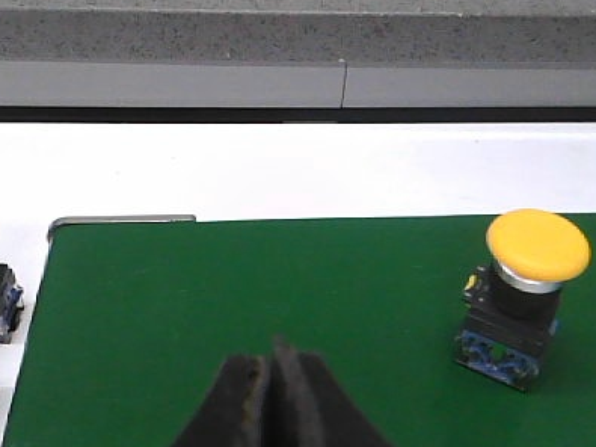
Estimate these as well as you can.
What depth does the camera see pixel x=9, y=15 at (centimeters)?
Approximately 51.4 cm.

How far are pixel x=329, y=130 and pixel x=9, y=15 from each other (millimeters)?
approx 248 mm

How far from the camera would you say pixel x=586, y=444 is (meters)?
About 0.313 m from the camera.

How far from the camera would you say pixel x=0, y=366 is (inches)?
It's 16.2 in away.

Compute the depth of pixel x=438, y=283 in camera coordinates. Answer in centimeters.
Roughly 37.6 cm from the viewpoint.

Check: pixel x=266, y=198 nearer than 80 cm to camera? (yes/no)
Yes

